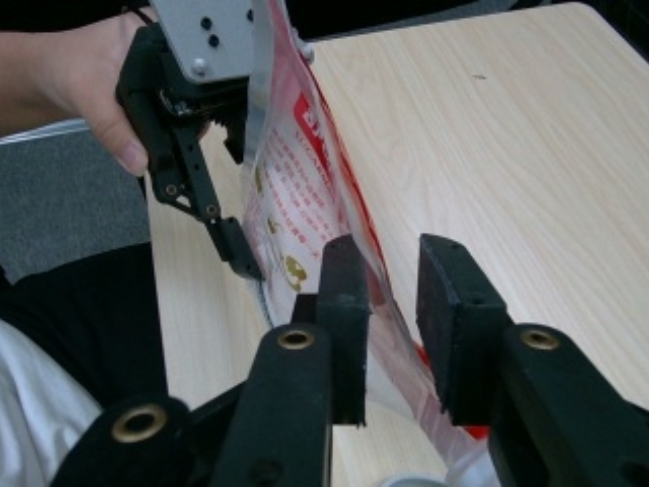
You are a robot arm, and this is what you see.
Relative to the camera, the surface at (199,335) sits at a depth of 348 millimeters.
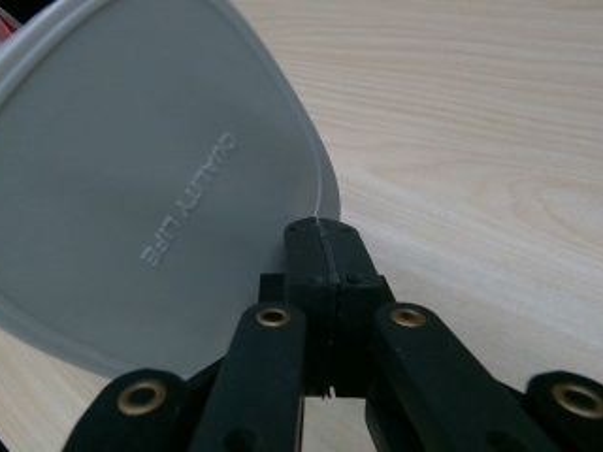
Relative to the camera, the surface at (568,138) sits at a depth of 234 millimeters.
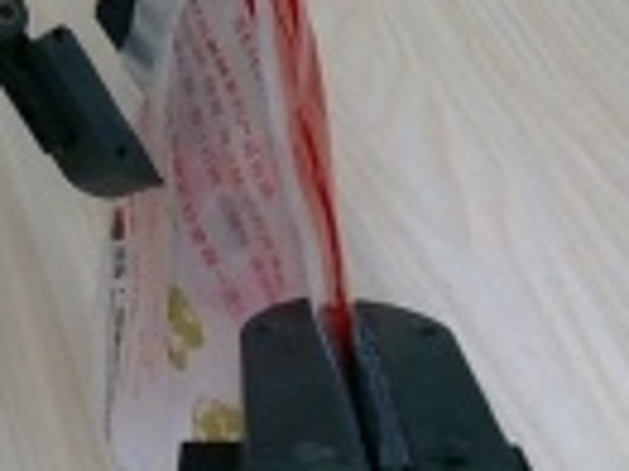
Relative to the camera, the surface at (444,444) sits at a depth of 82 millimeters.
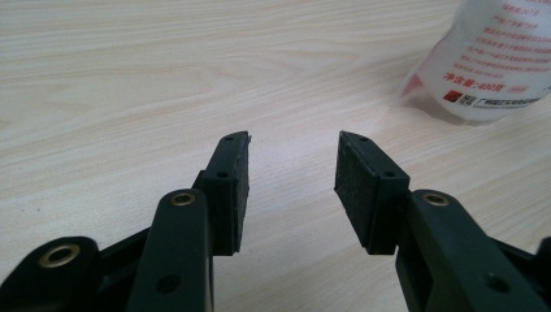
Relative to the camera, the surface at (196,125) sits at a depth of 173 millimeters.
